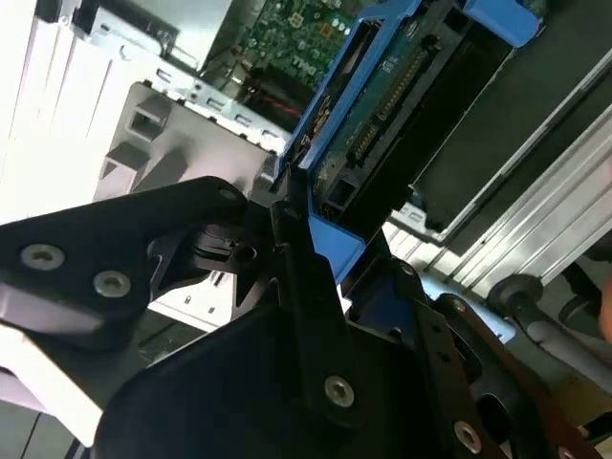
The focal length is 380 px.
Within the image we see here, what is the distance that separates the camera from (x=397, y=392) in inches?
3.06

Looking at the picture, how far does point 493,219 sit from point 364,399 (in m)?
0.289

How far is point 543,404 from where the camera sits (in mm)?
90

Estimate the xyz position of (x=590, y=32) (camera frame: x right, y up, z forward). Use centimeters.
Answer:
(22.2, 15.1, 29.1)

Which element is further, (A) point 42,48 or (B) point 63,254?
(A) point 42,48

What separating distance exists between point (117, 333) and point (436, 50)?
11.0 cm

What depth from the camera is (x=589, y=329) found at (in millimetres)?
695

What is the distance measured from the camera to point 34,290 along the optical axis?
6.0cm

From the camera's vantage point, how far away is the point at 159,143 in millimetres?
451

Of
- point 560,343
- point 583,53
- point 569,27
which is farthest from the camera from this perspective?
point 560,343

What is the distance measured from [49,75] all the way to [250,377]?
1.591ft

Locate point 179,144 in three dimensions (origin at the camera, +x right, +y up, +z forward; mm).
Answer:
(-149, 99, 452)

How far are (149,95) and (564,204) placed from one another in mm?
542

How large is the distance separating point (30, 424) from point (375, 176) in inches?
53.09

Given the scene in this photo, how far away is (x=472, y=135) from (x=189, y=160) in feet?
1.050

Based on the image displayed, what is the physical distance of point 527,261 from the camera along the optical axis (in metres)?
0.553

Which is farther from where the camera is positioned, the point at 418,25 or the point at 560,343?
the point at 560,343

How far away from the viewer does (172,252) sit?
0.316 ft

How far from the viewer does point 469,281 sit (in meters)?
0.570

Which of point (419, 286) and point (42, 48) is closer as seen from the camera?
point (419, 286)

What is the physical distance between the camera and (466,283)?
57.2 centimetres

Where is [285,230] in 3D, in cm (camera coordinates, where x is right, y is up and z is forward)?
(-0.5, -0.1, 10.3)

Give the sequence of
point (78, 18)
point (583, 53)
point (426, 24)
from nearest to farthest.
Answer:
point (426, 24), point (78, 18), point (583, 53)
